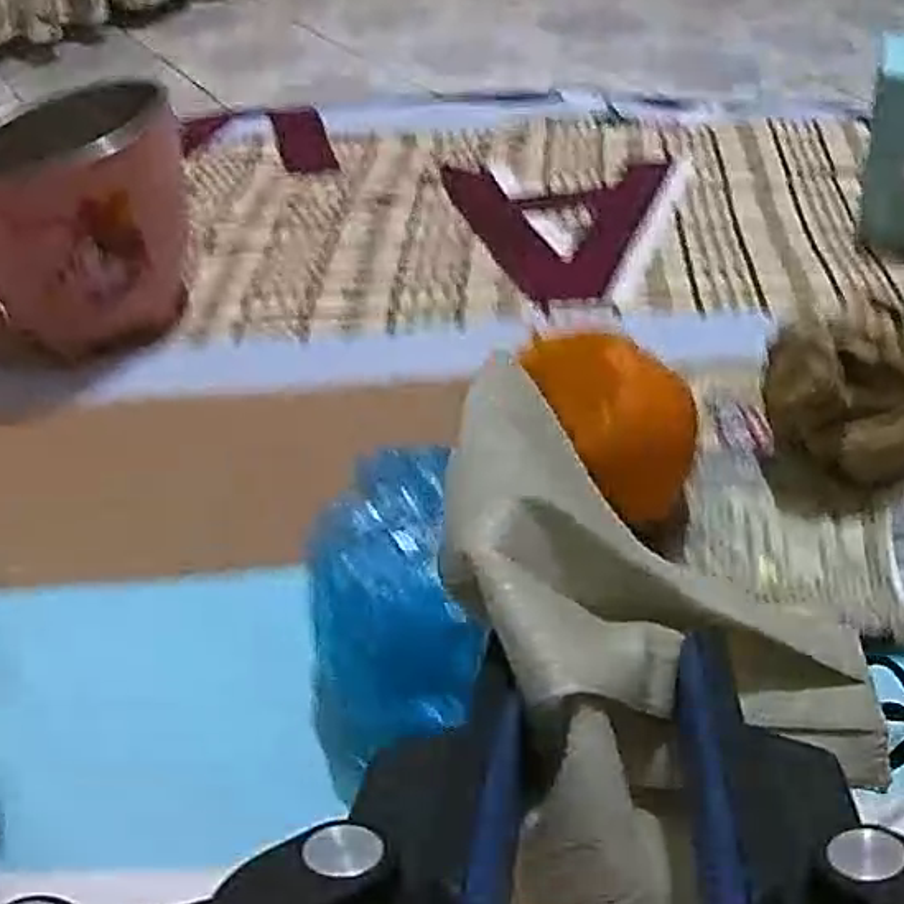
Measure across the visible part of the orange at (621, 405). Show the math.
Physical span ≈ 4.8 cm
Edges: (571, 331), (684, 497)
Apparent span = √((684 − 571)² + (497 − 331)²) = 201 px
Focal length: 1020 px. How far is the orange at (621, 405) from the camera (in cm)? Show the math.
Depth = focal length × physical span ÷ apparent span = 1020 × 4.8 ÷ 201 = 24.4 cm
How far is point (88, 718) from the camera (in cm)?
20.2
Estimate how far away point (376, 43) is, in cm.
190.0
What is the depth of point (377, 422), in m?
0.285
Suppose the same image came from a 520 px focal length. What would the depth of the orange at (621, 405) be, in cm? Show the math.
Depth = focal length × physical span ÷ apparent span = 520 × 4.8 ÷ 201 = 12.4 cm
